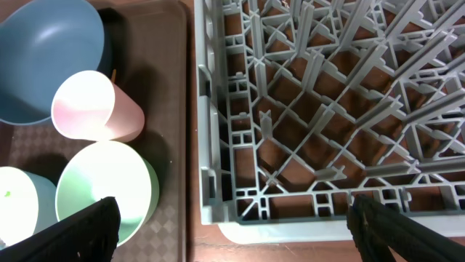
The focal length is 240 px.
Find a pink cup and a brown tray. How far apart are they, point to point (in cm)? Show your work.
Pink cup: at (97, 115), depth ≈ 28.5 cm
Brown tray: at (146, 25), depth ≈ 36.5 cm
Gap in the image plane ≈ 14.7 cm
Depth gap = 36.5 - 28.5 = 8.0 cm
Straight-line distance = √(gap in the image plane² + depth gap²) = √(14.7² + 8.0²) = 16.7 cm
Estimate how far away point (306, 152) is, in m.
0.28
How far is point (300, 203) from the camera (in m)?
0.27
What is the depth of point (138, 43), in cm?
36.0
